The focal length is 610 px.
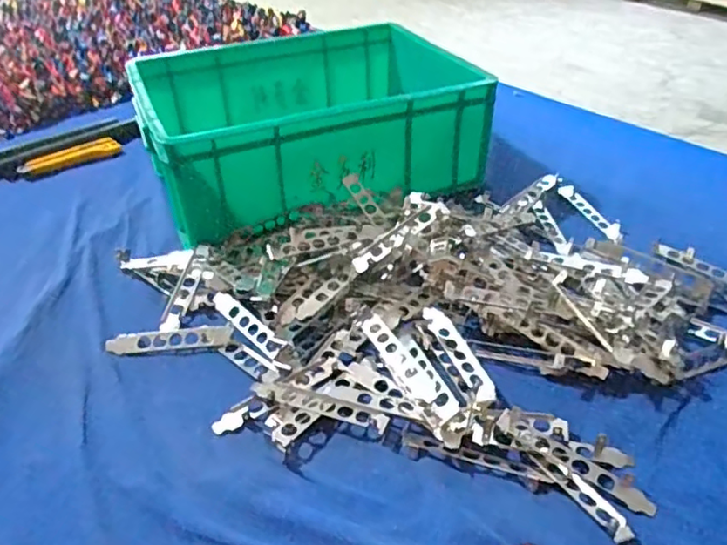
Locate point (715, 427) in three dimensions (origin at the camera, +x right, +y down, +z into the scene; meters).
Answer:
(0.277, 0.122, 0.485)

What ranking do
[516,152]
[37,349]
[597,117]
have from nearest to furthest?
1. [37,349]
2. [516,152]
3. [597,117]

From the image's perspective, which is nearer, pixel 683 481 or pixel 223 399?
pixel 683 481

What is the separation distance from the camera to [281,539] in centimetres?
42.4

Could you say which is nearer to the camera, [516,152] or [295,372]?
[295,372]

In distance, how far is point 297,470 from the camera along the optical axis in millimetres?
466

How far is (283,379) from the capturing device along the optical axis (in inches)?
20.96

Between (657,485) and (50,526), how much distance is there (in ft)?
1.429

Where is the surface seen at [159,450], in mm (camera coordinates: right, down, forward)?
(-163, 142, 489)

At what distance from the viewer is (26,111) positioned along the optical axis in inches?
41.27

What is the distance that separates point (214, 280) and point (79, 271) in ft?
0.563

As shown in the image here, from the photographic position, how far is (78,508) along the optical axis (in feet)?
1.467

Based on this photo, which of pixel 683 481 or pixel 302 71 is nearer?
pixel 683 481

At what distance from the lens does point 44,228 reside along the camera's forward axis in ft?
2.562

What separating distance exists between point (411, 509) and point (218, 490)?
0.145 metres

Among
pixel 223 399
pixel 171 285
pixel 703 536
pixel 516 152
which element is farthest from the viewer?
pixel 516 152

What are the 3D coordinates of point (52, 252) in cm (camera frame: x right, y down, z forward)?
(-37.0, -2.3, 73.2)

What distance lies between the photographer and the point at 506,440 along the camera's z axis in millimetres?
472

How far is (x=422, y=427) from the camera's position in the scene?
48.2 centimetres

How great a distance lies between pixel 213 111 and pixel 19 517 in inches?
24.61

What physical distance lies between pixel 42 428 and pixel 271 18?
1.210 meters

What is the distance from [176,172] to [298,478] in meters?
0.350

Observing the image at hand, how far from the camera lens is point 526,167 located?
0.872 meters
